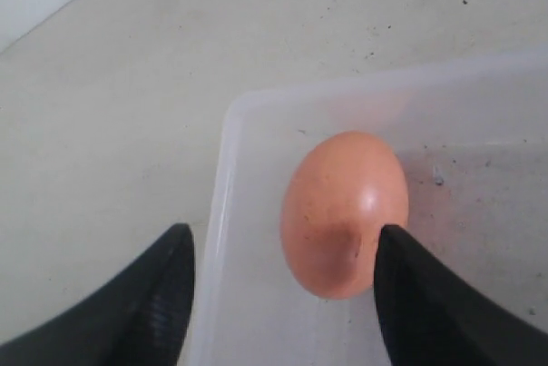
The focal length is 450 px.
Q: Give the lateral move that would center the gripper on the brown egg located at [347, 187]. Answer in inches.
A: Right 0.7 in.
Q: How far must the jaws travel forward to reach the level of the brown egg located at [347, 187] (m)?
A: 0.022 m.
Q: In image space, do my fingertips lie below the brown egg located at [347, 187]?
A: Yes.
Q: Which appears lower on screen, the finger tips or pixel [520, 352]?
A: Pixel [520, 352].
